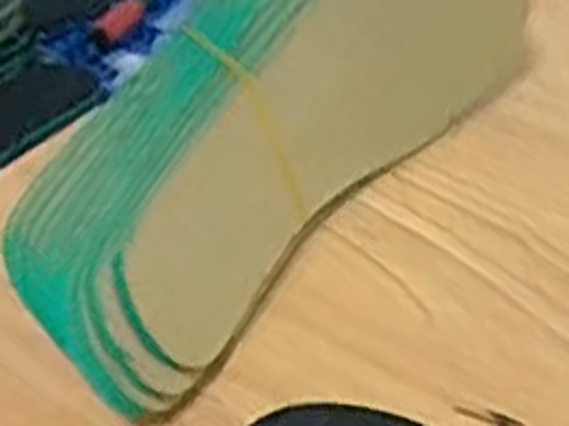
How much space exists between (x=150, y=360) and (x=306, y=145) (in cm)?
12.3

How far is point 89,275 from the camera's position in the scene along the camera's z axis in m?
0.419

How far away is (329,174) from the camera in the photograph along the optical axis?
52.1cm

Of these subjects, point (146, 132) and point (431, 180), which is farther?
point (431, 180)

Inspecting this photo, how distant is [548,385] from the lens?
44.3 cm

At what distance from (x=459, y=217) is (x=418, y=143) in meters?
0.048

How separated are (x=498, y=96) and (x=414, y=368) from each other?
0.572ft

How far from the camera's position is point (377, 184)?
1.749 feet

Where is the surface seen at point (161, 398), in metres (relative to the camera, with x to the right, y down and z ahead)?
(-0.042, 0.063, 0.430)

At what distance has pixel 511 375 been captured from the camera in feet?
1.471

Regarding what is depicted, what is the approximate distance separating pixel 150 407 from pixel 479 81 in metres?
0.223

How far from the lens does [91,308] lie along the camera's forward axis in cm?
40.9

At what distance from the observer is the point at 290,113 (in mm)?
492

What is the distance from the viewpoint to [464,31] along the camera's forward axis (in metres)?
0.540

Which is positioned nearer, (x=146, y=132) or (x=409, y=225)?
(x=146, y=132)

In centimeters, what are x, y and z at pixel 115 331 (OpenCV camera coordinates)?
(-5.4, 3.9, 41.3)

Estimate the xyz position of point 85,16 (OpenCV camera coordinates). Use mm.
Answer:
(-182, -179, 1185)

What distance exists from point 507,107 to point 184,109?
17.5 centimetres

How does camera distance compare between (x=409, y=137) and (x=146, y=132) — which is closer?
(x=146, y=132)

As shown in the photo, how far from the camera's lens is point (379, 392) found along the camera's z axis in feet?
1.433

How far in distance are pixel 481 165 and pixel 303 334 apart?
13.2 centimetres
